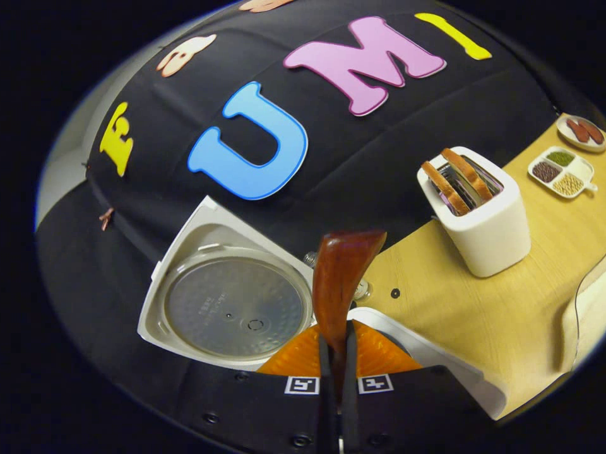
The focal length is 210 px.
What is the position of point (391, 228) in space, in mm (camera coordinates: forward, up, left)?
(553, -5, -259)

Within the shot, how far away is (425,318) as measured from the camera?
0.287 m

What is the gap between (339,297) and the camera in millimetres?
91

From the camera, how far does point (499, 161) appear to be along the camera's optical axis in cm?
35.5

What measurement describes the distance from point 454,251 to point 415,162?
0.273 metres

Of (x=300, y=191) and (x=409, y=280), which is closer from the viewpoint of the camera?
(x=409, y=280)

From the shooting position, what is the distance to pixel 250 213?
1.996ft

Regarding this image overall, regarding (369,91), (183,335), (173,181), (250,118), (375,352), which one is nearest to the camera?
(375,352)

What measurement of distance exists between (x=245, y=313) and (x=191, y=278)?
8.1 centimetres

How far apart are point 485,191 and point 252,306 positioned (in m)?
0.341

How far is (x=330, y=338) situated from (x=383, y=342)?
1.24 inches

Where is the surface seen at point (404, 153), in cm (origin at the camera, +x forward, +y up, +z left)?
(43.2, 21.4, -24.7)

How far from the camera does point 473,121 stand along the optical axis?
0.323 meters

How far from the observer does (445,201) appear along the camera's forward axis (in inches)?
9.44

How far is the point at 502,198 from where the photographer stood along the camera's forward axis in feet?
0.496

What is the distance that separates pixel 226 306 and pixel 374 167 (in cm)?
46.5

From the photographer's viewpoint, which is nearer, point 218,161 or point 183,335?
point 183,335

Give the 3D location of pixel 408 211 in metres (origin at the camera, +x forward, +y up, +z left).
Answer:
(0.516, 0.052, -0.295)

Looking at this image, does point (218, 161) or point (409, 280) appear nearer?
point (409, 280)

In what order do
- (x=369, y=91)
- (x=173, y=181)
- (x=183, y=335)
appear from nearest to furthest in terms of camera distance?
(x=183, y=335)
(x=369, y=91)
(x=173, y=181)

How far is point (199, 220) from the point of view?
0.176m

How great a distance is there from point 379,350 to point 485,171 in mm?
312

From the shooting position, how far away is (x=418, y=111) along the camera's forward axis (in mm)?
360
